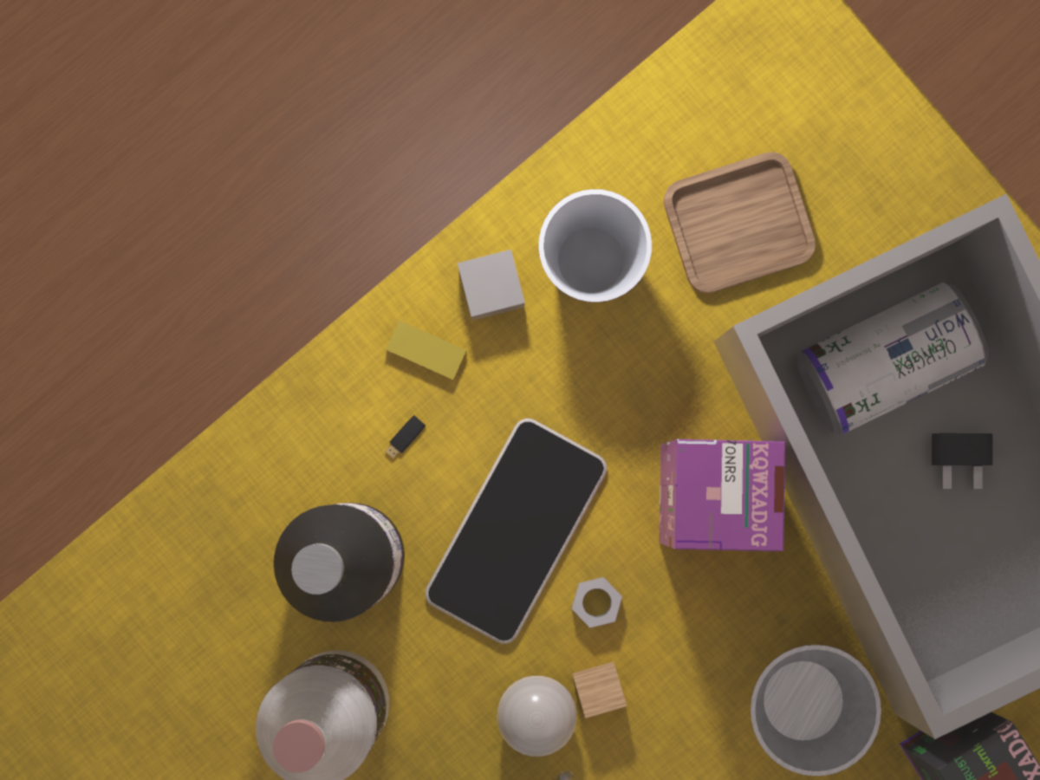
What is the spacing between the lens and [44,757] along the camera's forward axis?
1.752 meters

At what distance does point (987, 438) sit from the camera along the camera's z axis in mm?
1732

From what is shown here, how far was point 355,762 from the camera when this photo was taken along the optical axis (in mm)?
1558

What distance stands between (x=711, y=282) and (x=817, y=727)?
0.331m

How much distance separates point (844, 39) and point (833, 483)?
32.4 centimetres

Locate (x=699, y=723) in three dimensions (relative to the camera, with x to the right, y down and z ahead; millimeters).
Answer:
(130, 241, 1752)

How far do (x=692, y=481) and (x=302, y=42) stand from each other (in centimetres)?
124.1

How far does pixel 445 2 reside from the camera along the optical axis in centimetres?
267.6

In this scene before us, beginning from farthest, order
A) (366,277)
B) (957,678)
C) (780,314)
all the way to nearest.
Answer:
(366,277) → (957,678) → (780,314)

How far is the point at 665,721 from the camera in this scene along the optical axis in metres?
1.752

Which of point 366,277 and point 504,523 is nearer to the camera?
point 504,523

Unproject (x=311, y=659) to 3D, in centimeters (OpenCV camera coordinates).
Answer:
(-14.6, 18.9, 170.2)

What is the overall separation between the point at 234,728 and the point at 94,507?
0.945 metres

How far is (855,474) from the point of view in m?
1.756

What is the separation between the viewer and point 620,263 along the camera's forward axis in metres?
1.761

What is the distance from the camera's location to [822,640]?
1754mm

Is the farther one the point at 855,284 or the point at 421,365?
the point at 421,365

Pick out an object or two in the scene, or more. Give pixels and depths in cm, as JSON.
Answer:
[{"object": "nut", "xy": [602, 618], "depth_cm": 173.8}, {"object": "cup", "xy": [594, 245], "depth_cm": 176.2}]
